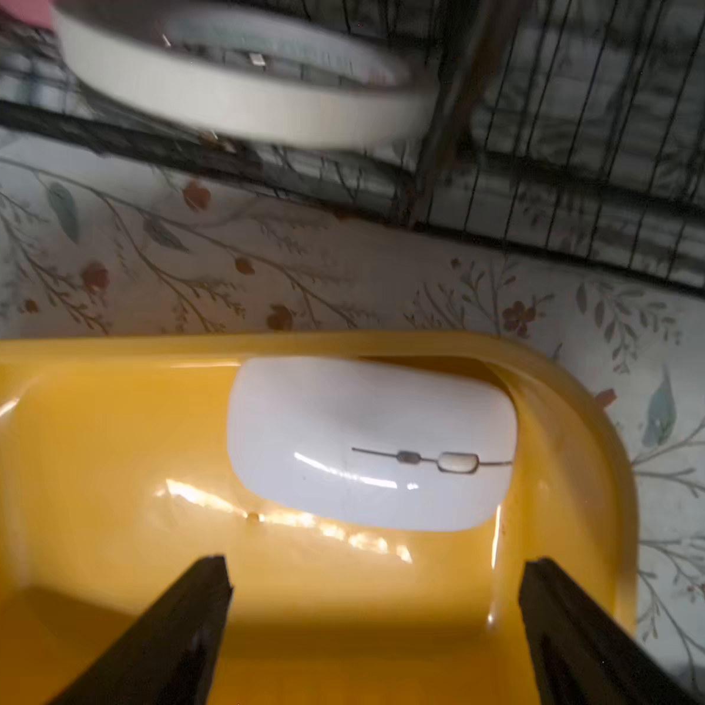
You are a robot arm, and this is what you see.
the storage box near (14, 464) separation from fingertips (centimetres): 17.6
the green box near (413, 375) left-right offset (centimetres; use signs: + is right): Can't see any green box
